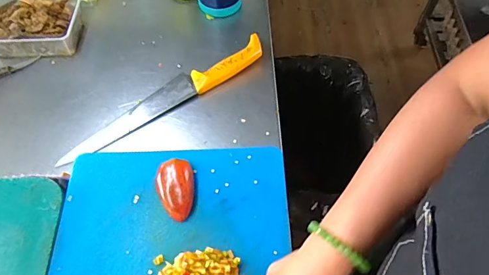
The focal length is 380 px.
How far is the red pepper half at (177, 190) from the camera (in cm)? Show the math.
Edges: (176, 158), (176, 221)
True size: about 8.5 cm
Apparent size = 221 - 158 = 63 px
Distance = focal length * true size / apparent size = 380 * 8.5 / 63 = 51.3 cm
